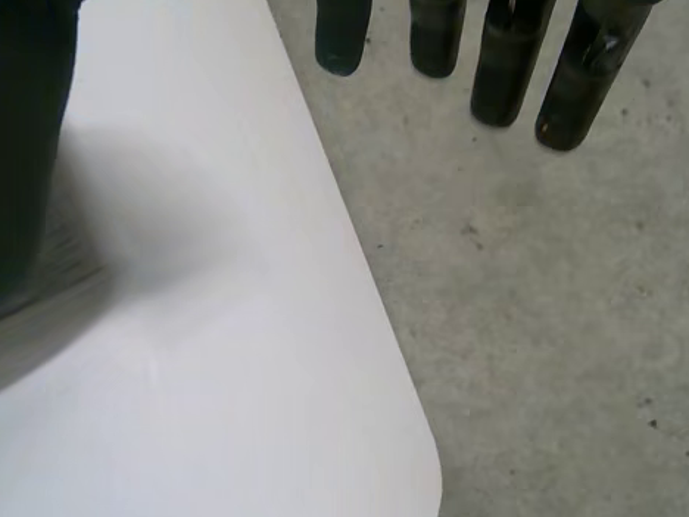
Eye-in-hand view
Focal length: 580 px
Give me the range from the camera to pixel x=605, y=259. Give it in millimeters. 533 mm.
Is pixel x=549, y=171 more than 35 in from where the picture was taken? Nope.
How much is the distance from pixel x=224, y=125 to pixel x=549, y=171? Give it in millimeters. 302 mm.
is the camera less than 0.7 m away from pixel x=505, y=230 Yep.
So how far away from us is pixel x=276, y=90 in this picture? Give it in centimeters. 50.2 cm.
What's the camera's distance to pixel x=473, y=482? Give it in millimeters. 619 mm.
